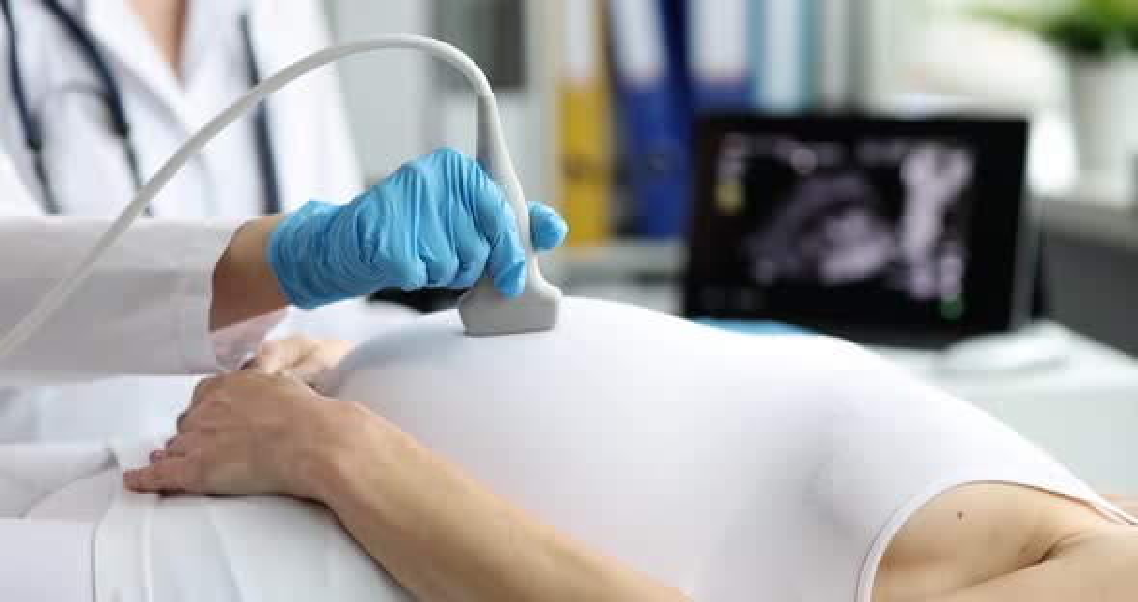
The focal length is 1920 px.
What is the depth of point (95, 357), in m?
1.177
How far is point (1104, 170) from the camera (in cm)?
239.3
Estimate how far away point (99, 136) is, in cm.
142.5
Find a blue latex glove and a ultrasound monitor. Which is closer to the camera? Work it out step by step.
Blue latex glove: at (407, 238), depth: about 105.5 cm
Ultrasound monitor: at (859, 224), depth: about 184.2 cm
Compare the depths: 105.5 < 184.2
Closer: blue latex glove
